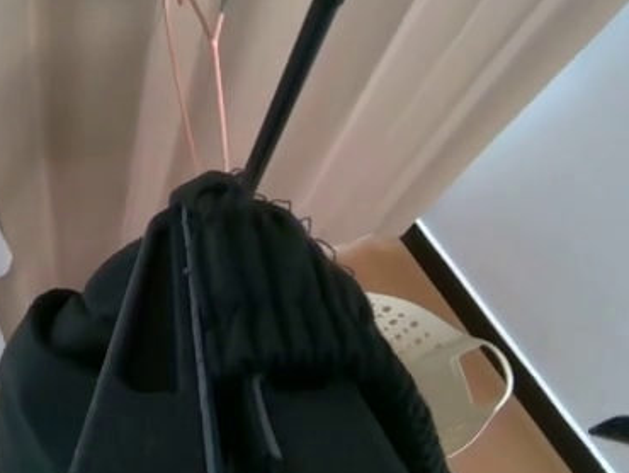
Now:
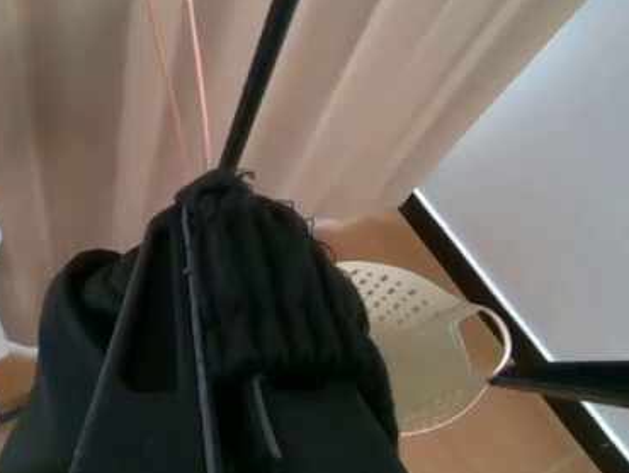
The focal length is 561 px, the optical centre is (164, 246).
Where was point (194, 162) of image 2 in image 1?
hidden
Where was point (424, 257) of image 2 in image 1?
[426, 289]
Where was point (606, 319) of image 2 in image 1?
[607, 353]
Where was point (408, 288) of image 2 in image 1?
[411, 320]
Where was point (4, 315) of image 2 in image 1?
[9, 335]
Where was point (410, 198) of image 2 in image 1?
[412, 228]
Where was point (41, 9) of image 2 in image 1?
[62, 40]
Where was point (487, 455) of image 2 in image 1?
out of view
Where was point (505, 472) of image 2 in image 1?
out of view
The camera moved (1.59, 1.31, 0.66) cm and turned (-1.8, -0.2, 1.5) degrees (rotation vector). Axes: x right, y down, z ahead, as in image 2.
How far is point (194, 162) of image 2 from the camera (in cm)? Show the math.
Match in image 1: hidden, so can't triangulate
Depth ≈ 103.0 cm
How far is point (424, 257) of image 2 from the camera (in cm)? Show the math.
Match in image 1: (426, 289)
Lens distortion: small
Corrected for the turn = (426, 289) rotated by (1.8, 0.2, -1.5) degrees = (429, 264)
Disparity in y = 264 - 257 = 7 px, too small to triangulate
Depth ≈ 162.1 cm
